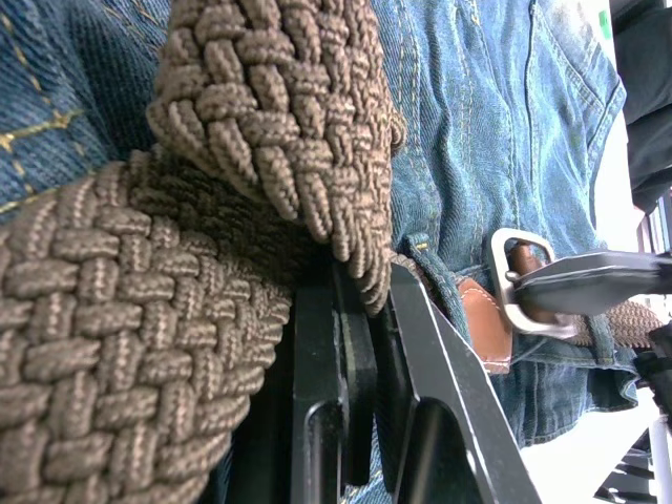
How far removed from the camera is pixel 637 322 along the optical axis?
8.95 inches

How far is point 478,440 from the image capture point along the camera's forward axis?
0.177 ft

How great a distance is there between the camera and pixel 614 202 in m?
0.426

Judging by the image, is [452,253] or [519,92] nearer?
[452,253]

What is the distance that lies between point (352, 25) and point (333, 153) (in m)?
0.021

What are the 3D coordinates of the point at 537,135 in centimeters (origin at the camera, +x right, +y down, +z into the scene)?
(13.1, -7.5, 26.5)

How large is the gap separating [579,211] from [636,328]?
8.9 cm

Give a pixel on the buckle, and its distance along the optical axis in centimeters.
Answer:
(496, 279), 16.9 centimeters

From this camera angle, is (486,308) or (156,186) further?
(486,308)

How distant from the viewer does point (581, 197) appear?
0.293m

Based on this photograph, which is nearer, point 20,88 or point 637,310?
point 20,88

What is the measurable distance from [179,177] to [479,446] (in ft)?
0.185

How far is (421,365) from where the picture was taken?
6.0cm

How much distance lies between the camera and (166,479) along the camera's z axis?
0.051 metres

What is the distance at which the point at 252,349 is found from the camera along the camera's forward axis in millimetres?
60

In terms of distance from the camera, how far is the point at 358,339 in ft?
0.213

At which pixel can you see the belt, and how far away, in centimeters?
(261, 135), 5.6 centimeters

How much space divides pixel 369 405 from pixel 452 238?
0.362 feet

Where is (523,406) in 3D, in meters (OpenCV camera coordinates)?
(0.089, 0.072, 0.193)
